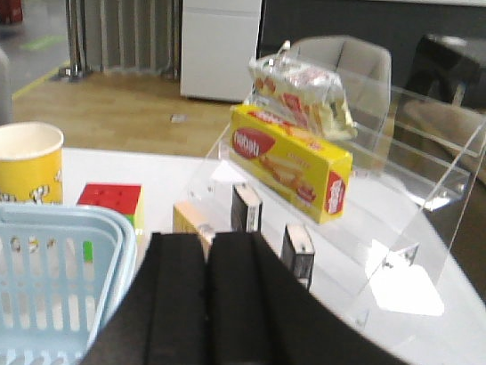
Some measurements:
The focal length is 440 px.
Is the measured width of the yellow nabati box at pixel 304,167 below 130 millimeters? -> yes
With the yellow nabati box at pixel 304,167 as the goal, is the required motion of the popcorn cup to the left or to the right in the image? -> right
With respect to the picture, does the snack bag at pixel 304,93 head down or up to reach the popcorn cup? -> down
